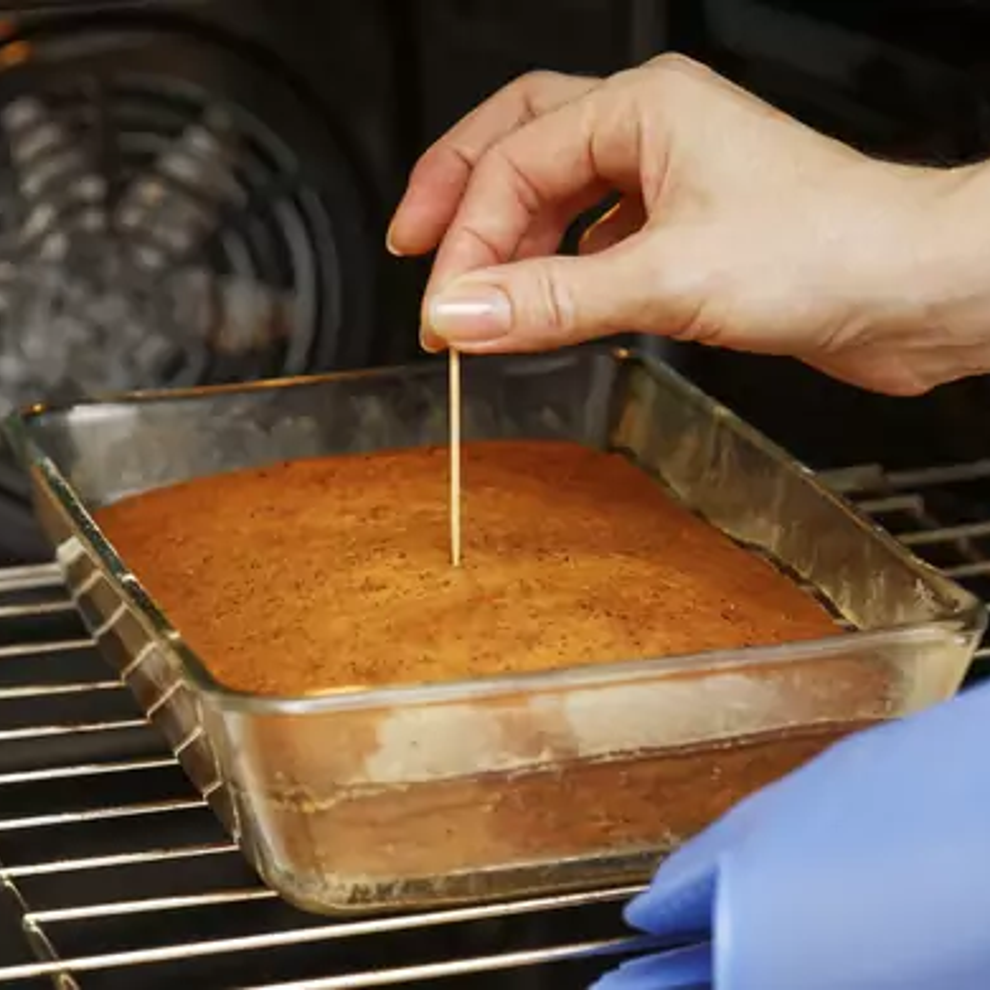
From the camera's point of view, is the oven fan cover more than 850 mm away? Answer in JSON. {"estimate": true}
Tell me how far into the scene the surface at (x=884, y=224) sits, measured from the camera. In millimetres, please. Answer in JSON. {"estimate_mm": 955}
In terms of distance to the camera, which is greater: the surface at (x=775, y=836) or the glass baking dish? Answer in JSON. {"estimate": "glass baking dish"}
Answer this for the image: the surface at (x=618, y=288) closer to the camera than the surface at (x=186, y=44)? Answer in JSON. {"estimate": true}
I'd like to know the distance between the glass baking dish @ (x=534, y=729) and the wooden toothpick @ (x=455, y=458). In millimetres, please. Answer in JSON. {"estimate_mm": 139}
What's the range from the camera to the wooden toothpick (millimetres)? Answer in JSON. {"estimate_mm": 1023}
